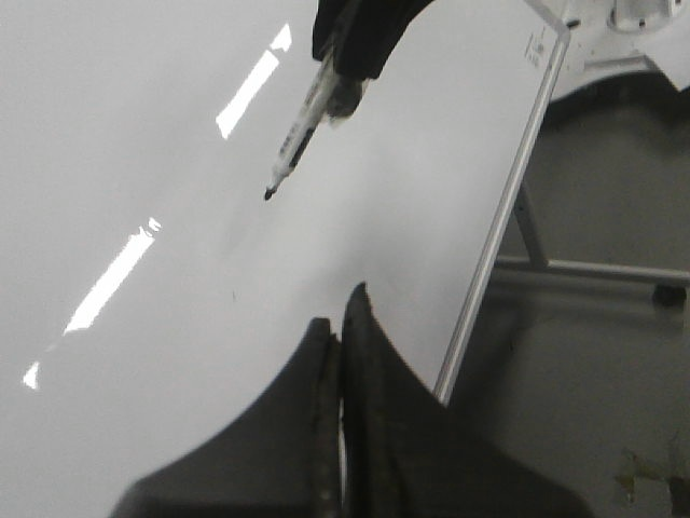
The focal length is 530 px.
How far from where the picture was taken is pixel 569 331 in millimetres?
1245

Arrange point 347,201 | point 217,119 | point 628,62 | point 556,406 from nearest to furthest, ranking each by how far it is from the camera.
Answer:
point 217,119 < point 347,201 < point 556,406 < point 628,62

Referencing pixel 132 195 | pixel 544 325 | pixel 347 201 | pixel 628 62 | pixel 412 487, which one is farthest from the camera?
pixel 628 62

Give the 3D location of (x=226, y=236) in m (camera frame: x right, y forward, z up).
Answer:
(-0.096, 0.425, -0.001)

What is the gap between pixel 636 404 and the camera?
3.553 ft

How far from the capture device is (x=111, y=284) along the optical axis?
377mm

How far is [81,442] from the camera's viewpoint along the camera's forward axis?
342mm

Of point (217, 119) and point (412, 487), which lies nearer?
point (412, 487)

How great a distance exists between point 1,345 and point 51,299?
0.129 ft

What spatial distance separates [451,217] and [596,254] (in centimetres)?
96.6

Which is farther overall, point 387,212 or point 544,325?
point 544,325

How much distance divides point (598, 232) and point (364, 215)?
3.629 ft

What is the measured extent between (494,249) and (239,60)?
1.057 ft

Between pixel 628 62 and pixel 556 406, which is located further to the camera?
pixel 628 62

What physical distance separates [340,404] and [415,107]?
48.8 centimetres

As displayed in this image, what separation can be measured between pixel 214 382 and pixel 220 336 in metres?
0.034

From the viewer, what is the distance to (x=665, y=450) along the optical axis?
100.4 cm

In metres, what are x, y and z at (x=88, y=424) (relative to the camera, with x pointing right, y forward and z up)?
(-0.167, 0.346, -0.123)

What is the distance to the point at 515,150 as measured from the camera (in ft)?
2.081

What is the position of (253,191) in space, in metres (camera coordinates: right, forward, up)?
(-0.078, 0.446, 0.037)

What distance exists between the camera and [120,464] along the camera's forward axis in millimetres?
348

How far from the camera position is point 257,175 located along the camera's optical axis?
17.78 inches

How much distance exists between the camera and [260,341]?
0.412 meters
